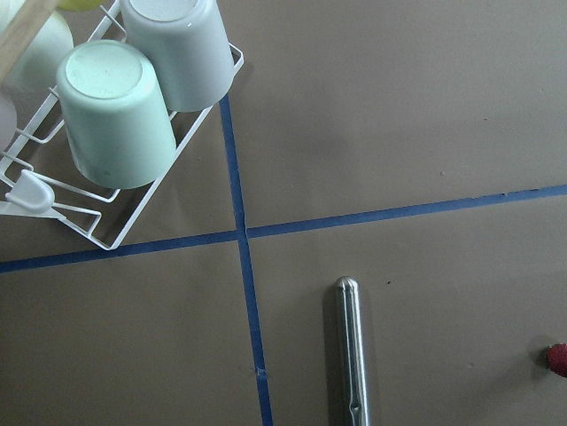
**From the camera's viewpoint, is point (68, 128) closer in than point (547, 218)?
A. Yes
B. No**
A

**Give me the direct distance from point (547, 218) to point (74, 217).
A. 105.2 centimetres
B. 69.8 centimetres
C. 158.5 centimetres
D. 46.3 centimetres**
D

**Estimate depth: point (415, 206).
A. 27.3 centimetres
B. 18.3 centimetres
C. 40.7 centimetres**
C

